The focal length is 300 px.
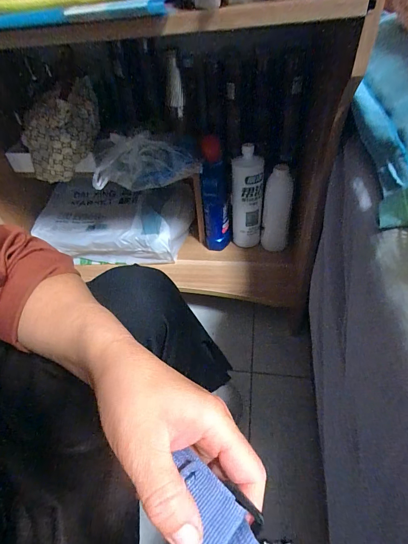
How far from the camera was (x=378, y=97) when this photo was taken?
0.388 meters

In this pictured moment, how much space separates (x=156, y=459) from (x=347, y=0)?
0.450m

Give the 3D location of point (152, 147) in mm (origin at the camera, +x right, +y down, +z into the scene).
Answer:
(-109, -262, 636)

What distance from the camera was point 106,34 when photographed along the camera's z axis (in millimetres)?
343

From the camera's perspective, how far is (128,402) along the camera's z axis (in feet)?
0.530

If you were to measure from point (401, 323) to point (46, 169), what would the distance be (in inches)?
28.22

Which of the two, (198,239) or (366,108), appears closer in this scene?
(366,108)

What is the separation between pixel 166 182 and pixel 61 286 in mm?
485

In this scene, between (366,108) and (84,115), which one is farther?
(84,115)

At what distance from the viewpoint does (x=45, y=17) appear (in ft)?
1.041

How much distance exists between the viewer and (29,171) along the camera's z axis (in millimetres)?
770

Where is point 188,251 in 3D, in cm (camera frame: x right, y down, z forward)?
(-4.4, -5.7, 84.3)

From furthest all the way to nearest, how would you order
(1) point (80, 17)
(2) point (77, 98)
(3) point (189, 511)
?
(2) point (77, 98)
(1) point (80, 17)
(3) point (189, 511)

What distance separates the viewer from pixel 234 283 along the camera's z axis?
74.9 centimetres

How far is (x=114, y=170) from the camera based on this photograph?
674 millimetres

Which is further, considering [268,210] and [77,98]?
[268,210]

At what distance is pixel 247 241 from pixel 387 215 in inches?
20.65

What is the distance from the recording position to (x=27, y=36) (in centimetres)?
33.5

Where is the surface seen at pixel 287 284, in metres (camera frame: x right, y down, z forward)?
(0.197, 0.030, 0.707)

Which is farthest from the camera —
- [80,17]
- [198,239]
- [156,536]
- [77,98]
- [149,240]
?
[198,239]

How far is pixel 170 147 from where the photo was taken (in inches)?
25.03

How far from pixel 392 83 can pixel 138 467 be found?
493 mm

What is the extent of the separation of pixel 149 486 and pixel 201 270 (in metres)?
0.651
